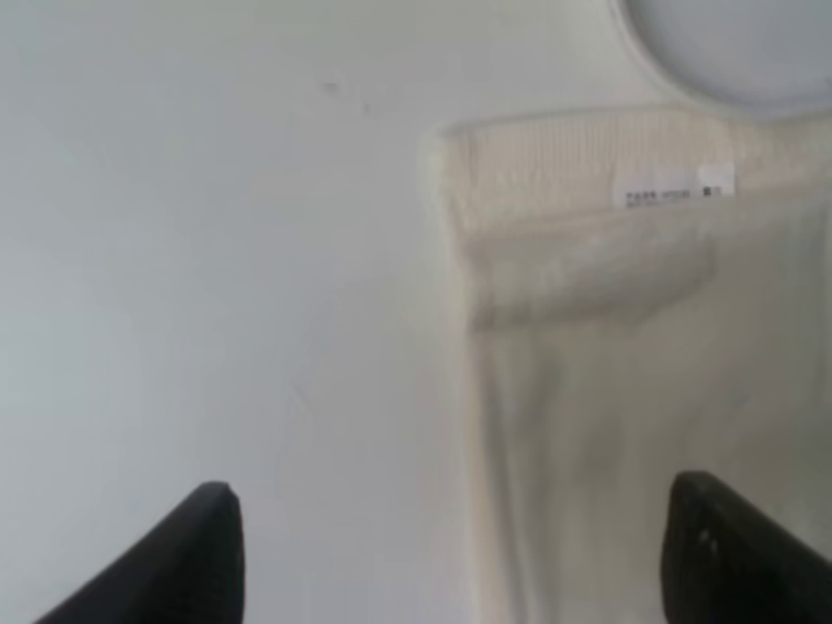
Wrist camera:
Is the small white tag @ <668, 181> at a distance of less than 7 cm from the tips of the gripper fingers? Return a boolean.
false
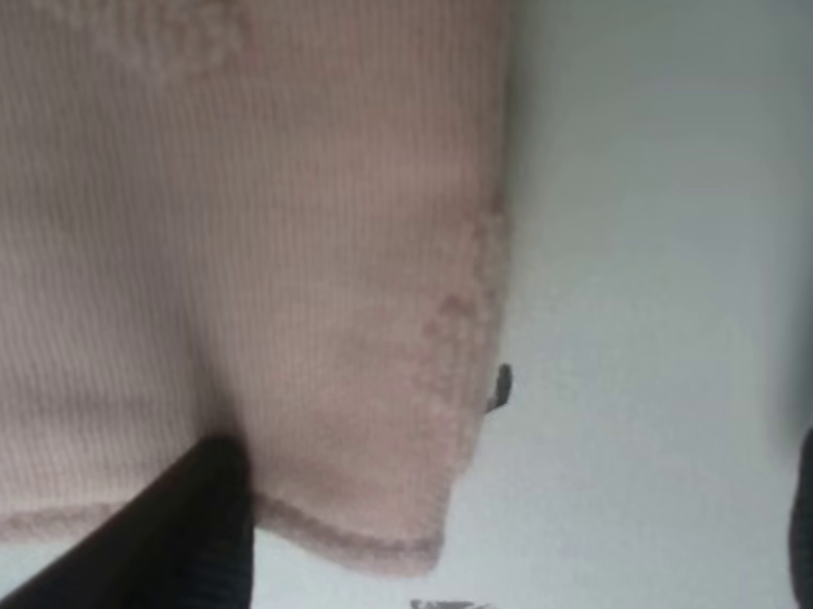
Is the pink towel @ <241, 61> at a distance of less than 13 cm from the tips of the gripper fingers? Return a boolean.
true
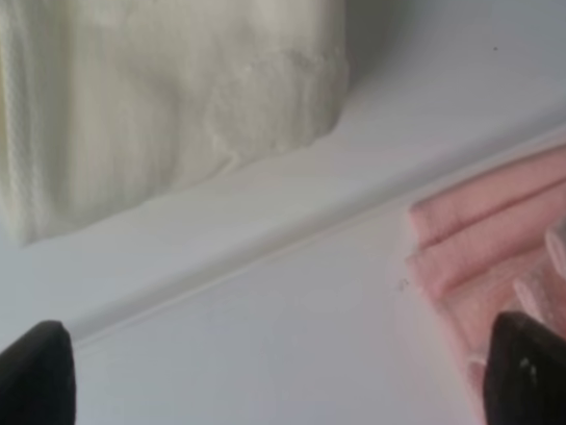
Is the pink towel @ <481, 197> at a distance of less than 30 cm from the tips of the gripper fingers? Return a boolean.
true
